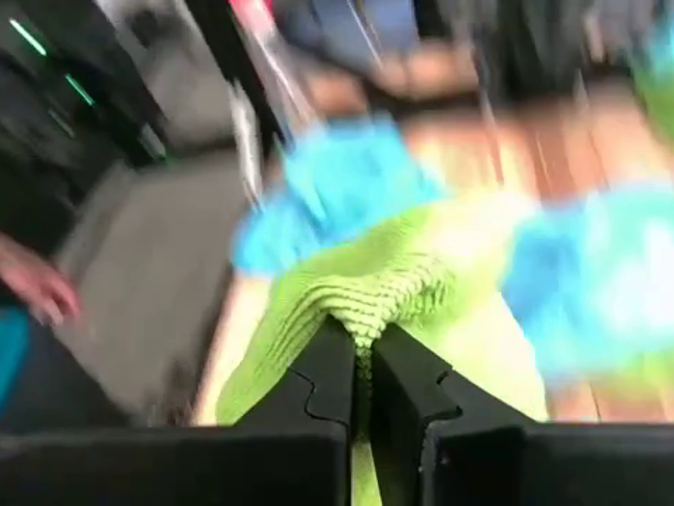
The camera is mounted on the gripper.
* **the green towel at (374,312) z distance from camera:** 9.2 centimeters
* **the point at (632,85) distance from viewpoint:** 55.1 centimeters
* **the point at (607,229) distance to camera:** 37.2 centimeters
